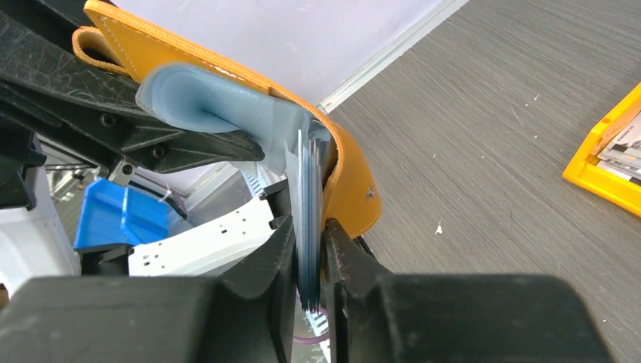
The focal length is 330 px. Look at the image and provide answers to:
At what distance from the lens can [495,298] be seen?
0.106 ft

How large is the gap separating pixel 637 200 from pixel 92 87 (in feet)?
1.60

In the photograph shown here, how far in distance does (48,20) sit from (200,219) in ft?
1.99

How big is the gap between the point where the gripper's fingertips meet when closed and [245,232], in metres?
0.29

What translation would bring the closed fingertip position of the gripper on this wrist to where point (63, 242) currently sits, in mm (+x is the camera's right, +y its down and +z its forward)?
(-253, 39, 178)

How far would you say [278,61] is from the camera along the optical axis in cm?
63.9

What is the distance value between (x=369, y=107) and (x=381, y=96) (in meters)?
0.03

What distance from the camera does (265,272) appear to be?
0.08 metres

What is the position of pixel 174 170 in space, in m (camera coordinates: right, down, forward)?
(-0.079, -0.008, 0.182)

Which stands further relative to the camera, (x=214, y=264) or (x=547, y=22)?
(x=547, y=22)

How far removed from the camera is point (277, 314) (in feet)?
0.22

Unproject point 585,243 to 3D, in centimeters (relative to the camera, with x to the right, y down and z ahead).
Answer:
(31.8, 6.8, 38.2)

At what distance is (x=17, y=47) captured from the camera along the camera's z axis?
0.12 m

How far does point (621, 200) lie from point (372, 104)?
38.6 cm

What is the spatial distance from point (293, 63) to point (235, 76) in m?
0.59

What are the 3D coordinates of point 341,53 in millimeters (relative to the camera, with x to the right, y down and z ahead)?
(52, -279, 688)

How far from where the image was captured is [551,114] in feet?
1.50

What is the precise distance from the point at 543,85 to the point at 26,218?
0.64 meters

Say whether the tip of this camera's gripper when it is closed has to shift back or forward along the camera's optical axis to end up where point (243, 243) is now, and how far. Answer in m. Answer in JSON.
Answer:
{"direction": "forward", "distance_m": 0.267}

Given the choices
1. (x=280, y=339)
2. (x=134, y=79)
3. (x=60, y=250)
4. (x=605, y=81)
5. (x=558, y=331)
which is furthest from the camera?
(x=605, y=81)

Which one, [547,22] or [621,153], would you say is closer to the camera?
[621,153]

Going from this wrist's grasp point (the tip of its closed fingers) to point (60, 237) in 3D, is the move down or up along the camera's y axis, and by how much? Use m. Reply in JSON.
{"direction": "down", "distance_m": 0.033}

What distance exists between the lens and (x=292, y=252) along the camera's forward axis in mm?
103

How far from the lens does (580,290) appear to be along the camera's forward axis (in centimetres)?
36.7

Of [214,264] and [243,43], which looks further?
[243,43]

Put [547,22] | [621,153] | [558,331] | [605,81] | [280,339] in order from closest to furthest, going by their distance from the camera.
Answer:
[558,331] < [280,339] < [621,153] < [605,81] < [547,22]

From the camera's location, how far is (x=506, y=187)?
44.7 cm
